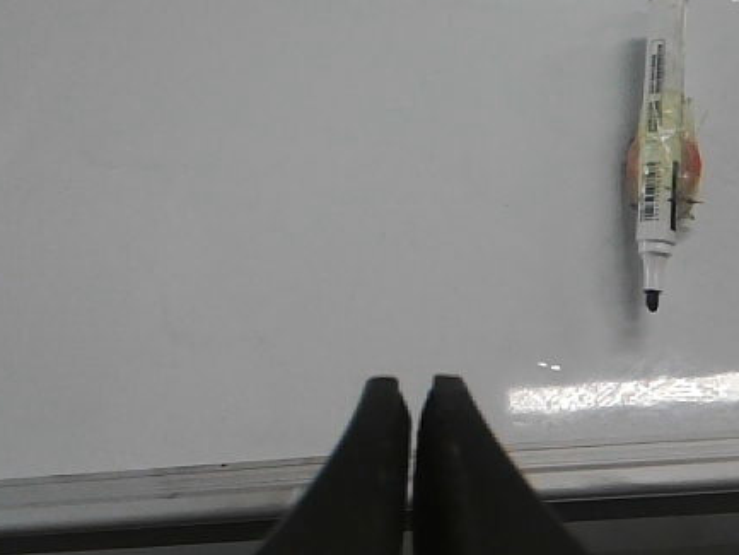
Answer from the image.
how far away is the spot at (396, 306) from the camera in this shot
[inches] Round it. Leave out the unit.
14
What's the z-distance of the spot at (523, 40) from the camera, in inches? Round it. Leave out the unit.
14
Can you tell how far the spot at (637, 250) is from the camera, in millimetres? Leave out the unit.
337
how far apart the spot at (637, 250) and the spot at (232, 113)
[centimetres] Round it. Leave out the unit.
18
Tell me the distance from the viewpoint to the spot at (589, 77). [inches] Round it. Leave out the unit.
14
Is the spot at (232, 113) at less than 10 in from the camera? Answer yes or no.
No
